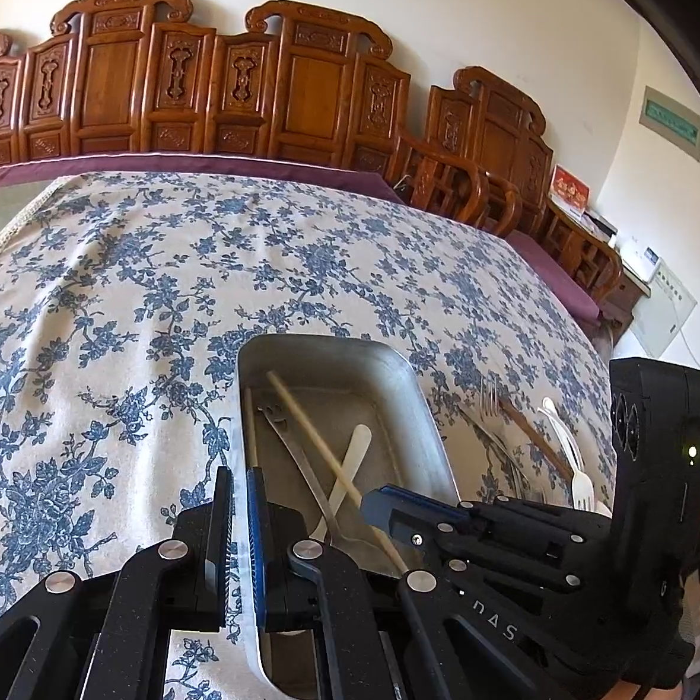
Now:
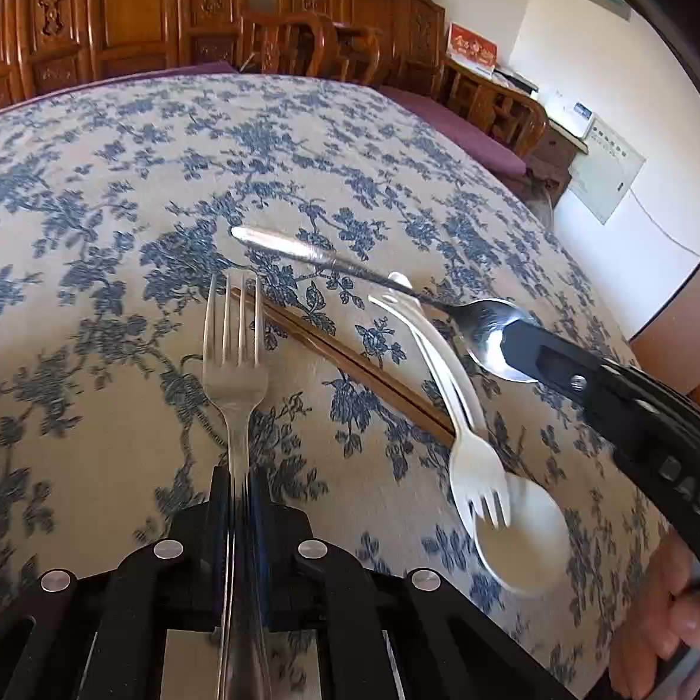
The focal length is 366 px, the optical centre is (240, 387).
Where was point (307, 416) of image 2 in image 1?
[523, 456]
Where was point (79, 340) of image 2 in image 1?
[433, 398]
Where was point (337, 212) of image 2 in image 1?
[517, 356]
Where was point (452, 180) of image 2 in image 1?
[562, 338]
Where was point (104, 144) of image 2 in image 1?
[378, 259]
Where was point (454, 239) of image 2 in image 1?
[565, 381]
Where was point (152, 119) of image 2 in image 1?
[397, 247]
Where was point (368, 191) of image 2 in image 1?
[527, 344]
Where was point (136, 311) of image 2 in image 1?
[453, 391]
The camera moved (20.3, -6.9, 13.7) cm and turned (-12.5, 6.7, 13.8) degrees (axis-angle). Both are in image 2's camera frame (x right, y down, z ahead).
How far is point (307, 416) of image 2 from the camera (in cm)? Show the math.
In image 1: (523, 456)
Lens distortion: too large to triangulate
Depth by eye ≈ 15.3 cm
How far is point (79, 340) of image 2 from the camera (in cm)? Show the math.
In image 1: (433, 398)
Lens distortion: too large to triangulate
Depth by eye ≈ 16.2 cm
